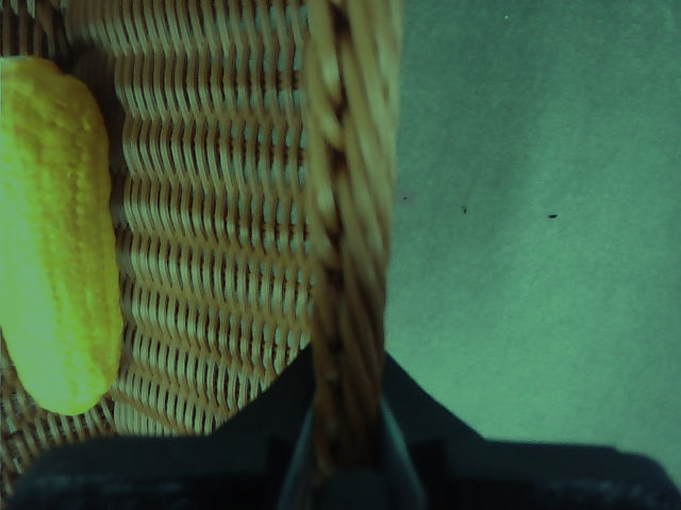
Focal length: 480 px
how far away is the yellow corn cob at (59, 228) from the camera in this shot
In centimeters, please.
18.4

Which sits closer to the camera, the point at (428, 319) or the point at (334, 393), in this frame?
point at (334, 393)

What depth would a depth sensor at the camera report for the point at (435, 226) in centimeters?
30.7

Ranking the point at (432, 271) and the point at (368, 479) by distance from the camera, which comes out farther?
point at (432, 271)

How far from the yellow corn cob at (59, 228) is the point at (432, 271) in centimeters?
21.0

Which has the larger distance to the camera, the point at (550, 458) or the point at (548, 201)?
point at (548, 201)

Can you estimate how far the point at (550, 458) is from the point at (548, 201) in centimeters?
27.0

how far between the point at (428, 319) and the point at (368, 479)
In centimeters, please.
24.9

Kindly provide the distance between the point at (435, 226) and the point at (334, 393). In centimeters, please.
22.5

